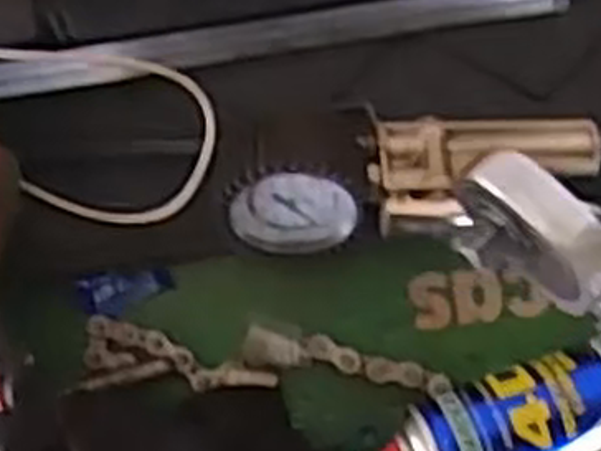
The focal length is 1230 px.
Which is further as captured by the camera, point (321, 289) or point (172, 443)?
point (321, 289)

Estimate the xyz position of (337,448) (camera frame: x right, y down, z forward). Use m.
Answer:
(0.018, 0.110, 0.612)

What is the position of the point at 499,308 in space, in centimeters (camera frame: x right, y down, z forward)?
(10.0, 4.2, 62.6)

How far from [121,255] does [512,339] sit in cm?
20.4

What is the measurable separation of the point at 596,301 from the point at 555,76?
235 millimetres

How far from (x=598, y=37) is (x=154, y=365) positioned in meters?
0.27

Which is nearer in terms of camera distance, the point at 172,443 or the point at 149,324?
the point at 172,443

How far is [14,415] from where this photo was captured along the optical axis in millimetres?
569

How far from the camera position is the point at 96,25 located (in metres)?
0.59

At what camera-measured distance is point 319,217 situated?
0.57 meters

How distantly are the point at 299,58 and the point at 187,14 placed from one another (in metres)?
0.06

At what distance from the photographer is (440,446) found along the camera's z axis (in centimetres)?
55.6

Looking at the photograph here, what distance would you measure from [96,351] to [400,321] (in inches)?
6.17

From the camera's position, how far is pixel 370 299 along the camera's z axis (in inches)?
24.91

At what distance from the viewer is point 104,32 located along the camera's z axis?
58.8 cm

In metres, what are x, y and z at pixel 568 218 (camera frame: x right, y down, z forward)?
(0.084, -0.002, 0.389)

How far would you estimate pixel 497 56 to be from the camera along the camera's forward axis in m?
0.60

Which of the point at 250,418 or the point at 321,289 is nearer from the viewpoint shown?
the point at 250,418

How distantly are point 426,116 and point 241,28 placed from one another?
99mm

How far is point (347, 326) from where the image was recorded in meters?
0.63

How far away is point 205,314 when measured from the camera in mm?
641
